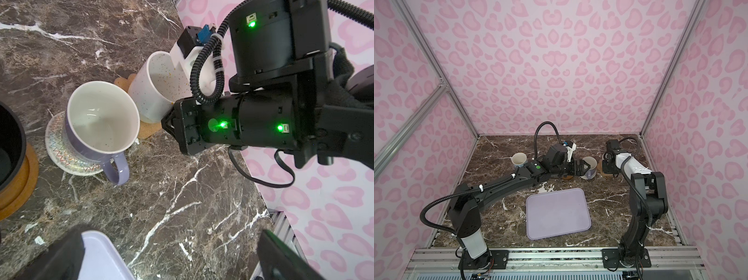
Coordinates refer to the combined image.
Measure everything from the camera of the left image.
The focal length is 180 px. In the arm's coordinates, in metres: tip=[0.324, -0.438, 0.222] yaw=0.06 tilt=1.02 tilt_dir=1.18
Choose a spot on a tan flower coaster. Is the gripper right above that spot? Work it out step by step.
Tan flower coaster: pixel (149, 130)
Going straight down, the gripper lands at: (78, 229)
Gap right in the image ≈ 0.098 m
Gap up in the image ≈ 0.160 m
Image right, in the arm's axes = (cos(yaw), sin(yaw)) = (cos(0.06), sin(0.06)) = (0.998, 0.060)
Image up, in the arm's axes = (-sin(yaw), cos(yaw)) = (-0.060, 0.998)
Move = gap right × image right + gap up × image up = 0.098 × (0.998, 0.060) + 0.160 × (-0.060, 0.998) = (0.088, 0.166) m
Target = tip + move = (0.324, -0.438) + (0.088, 0.166) = (0.412, -0.272) m
Distance to move = √(0.088² + 0.166²) = 0.188 m
Lined up (within 0.02 m)? 0.188 ≥ 0.02, so no
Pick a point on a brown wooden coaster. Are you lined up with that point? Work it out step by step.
Brown wooden coaster: pixel (22, 181)
Going straight down, the gripper lands at: (78, 229)
Gap right in the image ≈ -0.074 m
Gap up in the image ≈ 0.053 m
Image right, in the arm's axes = (cos(yaw), sin(yaw)) = (cos(0.06), sin(0.06)) = (0.998, 0.060)
Image up, in the arm's axes = (-sin(yaw), cos(yaw)) = (-0.060, 0.998)
Move = gap right × image right + gap up × image up = -0.074 × (0.998, 0.060) + 0.053 × (-0.060, 0.998) = (-0.077, 0.048) m
Target = tip + move = (0.324, -0.438) + (-0.077, 0.048) = (0.247, -0.390) m
Distance to move = √((-0.077)² + 0.048²) = 0.091 m
Lined up (within 0.02 m)? 0.091 ≥ 0.02, so no
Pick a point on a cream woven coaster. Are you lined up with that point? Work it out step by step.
Cream woven coaster: pixel (56, 141)
Going straight down, the gripper lands at: (78, 229)
Gap right in the image ≈ -0.049 m
Gap up in the image ≈ 0.107 m
Image right, in the arm's axes = (cos(yaw), sin(yaw)) = (cos(0.06), sin(0.06)) = (0.998, 0.060)
Image up, in the arm's axes = (-sin(yaw), cos(yaw)) = (-0.060, 0.998)
Move = gap right × image right + gap up × image up = -0.049 × (0.998, 0.060) + 0.107 × (-0.060, 0.998) = (-0.055, 0.104) m
Target = tip + move = (0.324, -0.438) + (-0.055, 0.104) = (0.269, -0.334) m
Distance to move = √((-0.055)² + 0.104²) = 0.118 m
Lined up (within 0.02 m)? 0.118 ≥ 0.02, so no
